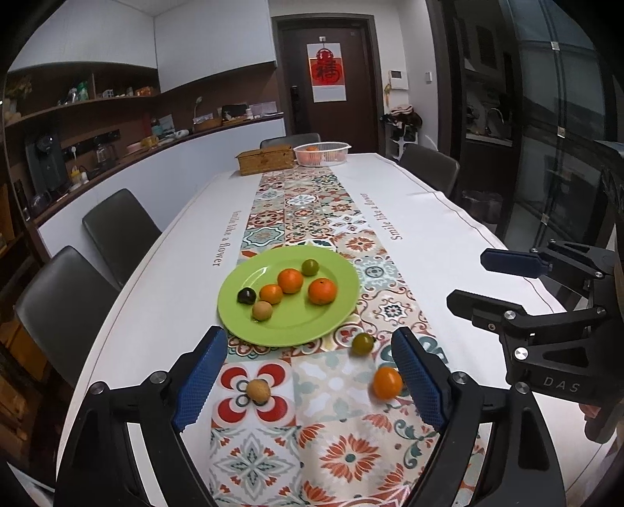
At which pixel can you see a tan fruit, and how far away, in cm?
[262,311], 32.0 cm

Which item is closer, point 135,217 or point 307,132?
point 135,217

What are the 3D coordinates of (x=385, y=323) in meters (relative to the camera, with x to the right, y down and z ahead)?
(0.103, 0.080, 0.307)

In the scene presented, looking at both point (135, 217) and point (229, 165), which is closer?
point (135, 217)

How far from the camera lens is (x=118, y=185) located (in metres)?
0.904

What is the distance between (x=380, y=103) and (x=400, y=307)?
7.547 ft

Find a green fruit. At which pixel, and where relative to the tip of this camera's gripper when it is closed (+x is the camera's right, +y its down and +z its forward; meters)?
(310,267), offset (0.002, -0.030, 0.257)

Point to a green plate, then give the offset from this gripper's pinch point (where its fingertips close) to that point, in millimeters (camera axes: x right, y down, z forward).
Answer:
(339,312), offset (40, 28, 181)

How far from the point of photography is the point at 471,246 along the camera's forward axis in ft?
1.385

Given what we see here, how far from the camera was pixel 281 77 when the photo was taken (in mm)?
1654

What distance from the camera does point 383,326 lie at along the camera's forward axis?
0.305 metres

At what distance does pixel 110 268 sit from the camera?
74.7 centimetres

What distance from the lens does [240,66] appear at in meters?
1.343

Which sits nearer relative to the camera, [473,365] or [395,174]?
[473,365]

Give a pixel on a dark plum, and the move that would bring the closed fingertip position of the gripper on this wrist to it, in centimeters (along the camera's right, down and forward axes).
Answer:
(247, 295), offset (-9.2, 1.1, 21.6)

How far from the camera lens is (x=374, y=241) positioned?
470mm

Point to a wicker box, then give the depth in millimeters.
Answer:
(265,159), 987 millimeters

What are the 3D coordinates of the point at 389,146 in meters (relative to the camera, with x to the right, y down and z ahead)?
(0.793, -1.173, 2.066)

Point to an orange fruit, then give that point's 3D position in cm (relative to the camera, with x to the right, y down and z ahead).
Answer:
(387, 382), at (8.0, 12.0, 21.5)

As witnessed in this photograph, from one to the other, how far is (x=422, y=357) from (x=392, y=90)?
2528mm

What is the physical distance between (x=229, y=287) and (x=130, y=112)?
217.0cm

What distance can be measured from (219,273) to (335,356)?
28.0cm

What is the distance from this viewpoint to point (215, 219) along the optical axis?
2.153 ft
